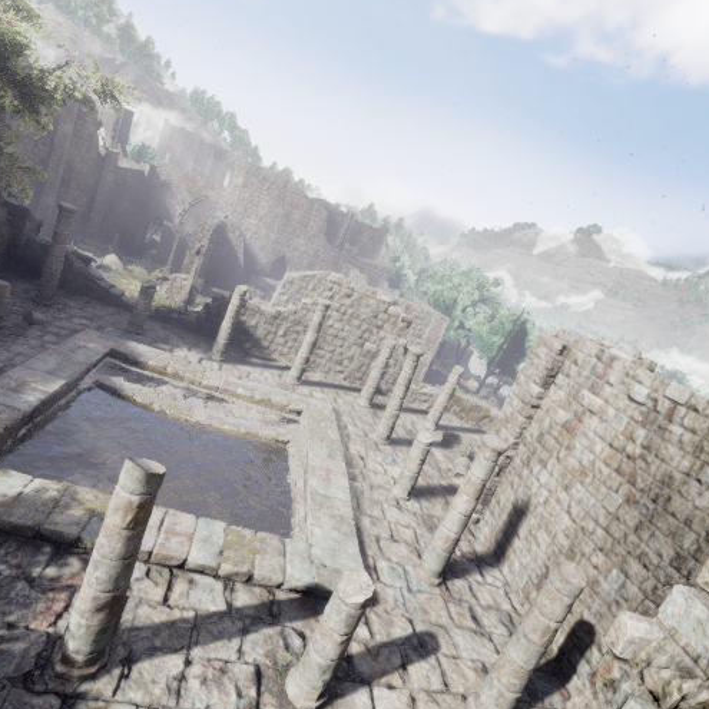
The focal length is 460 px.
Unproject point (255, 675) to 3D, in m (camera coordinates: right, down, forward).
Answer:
(-1.59, 5.18, 7.50)

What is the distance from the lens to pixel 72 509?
28.6ft

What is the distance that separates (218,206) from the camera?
4937 centimetres

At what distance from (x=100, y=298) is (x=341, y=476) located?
47.5 feet

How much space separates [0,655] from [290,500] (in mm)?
7082

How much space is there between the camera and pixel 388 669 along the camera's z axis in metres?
8.59

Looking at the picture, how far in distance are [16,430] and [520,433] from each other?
44.1 ft

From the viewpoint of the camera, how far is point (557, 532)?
38.7ft

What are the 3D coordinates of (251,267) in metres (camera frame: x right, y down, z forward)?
(-11.60, -9.89, 51.79)

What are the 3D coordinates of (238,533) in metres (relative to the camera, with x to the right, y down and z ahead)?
(-2.46, 3.80, 9.84)

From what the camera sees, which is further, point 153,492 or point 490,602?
point 490,602

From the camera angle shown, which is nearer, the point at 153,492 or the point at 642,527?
the point at 153,492

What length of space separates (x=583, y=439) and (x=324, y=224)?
4447cm

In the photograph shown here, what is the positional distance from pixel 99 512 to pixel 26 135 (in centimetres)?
3835

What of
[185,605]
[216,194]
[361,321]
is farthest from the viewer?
[216,194]

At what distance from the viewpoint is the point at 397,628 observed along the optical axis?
31.5 feet

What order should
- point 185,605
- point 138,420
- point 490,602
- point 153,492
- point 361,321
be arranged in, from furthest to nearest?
point 361,321, point 138,420, point 490,602, point 185,605, point 153,492

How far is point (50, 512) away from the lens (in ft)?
28.1

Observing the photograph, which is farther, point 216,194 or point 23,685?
point 216,194

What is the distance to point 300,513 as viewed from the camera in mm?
12391

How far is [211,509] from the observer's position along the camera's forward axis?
11179 mm

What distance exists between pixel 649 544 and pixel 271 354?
17148 mm

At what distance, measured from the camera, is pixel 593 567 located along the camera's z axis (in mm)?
10523
